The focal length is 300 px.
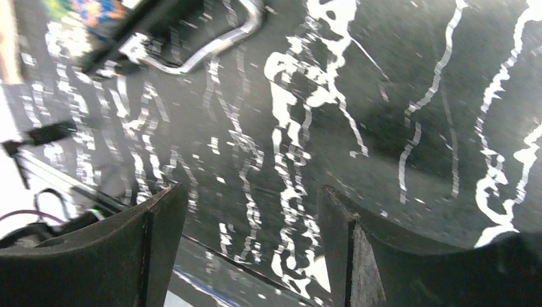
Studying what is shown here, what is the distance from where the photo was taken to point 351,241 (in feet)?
0.298

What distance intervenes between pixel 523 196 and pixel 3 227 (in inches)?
32.94

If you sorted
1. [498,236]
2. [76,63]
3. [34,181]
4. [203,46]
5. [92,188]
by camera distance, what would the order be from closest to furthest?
[498,236]
[203,46]
[76,63]
[92,188]
[34,181]

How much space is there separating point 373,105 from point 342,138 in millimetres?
29

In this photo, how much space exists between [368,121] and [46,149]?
0.541m

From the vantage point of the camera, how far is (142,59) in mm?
236

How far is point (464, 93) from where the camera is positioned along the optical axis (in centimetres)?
15.3

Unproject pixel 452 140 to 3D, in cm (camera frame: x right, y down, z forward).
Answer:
(10.0, -0.7, 16.4)

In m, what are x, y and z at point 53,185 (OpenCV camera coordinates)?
(-0.410, 0.060, 0.547)

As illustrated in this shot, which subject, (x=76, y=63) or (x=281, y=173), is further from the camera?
(x=76, y=63)

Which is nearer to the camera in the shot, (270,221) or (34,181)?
(270,221)

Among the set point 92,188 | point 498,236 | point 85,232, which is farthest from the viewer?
point 92,188

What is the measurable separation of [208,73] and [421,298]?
8.69 inches

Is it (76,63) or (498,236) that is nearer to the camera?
(498,236)

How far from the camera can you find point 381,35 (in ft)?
0.539

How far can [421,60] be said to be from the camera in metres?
0.158

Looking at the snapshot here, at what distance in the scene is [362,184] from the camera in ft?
0.668

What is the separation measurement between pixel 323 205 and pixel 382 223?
0.042 meters

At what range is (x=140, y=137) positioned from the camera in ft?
1.076

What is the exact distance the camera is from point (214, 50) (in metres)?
0.220

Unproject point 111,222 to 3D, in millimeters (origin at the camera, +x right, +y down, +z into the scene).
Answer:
(-50, 22, 92)

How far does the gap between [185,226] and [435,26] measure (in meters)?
0.306

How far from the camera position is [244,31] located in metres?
0.200
